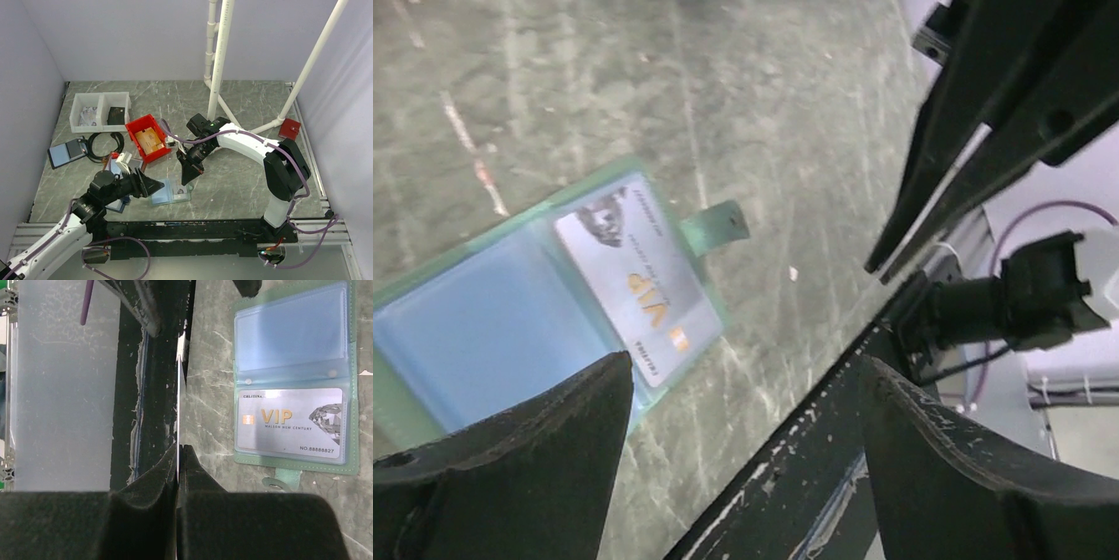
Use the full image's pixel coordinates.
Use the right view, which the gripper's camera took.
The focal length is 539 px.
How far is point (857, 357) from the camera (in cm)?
41.3
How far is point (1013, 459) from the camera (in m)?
0.078
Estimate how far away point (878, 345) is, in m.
0.445
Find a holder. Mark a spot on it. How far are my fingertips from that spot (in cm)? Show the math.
Where the fingertips would meet: at (743, 365), depth ≈ 14.9 cm
Holder: at (476, 343), depth ≈ 19.4 cm
Ahead = object depth - fingertip depth = 19.4 - 14.9 = 4.5 cm
Right of the fingertips ≈ -9.9 cm
Down from the fingertips ≈ -0.3 cm
Distance = √(ahead² + right² + down²) = √(4.5² + (-9.9)² + (-0.3)²) = 10.9 cm
